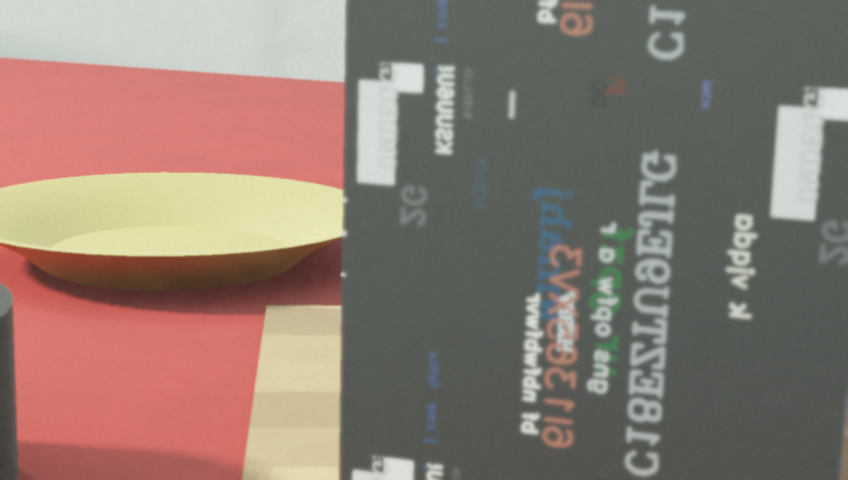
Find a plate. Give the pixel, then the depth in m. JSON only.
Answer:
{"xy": [168, 228], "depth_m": 0.671}

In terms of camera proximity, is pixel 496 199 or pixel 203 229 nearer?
pixel 496 199

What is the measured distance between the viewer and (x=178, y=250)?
63.0cm

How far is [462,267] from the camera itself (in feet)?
0.991

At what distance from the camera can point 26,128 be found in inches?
38.24

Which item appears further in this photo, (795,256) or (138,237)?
(138,237)

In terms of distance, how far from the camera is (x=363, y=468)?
31.7 cm

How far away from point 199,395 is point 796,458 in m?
0.219

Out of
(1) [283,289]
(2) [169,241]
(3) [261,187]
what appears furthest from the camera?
(3) [261,187]

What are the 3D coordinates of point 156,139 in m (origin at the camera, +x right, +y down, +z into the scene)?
(-0.162, -0.061, 0.941)

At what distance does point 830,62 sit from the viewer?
273mm

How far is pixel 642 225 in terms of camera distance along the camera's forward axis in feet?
0.949

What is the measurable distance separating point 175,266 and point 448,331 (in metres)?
0.272

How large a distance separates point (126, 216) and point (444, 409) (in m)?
0.393

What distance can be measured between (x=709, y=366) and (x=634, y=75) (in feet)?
0.184

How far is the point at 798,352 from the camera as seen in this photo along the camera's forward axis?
0.934ft

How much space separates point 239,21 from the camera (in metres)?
4.305

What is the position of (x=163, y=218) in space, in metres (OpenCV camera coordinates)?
(-0.114, -0.009, 0.680)
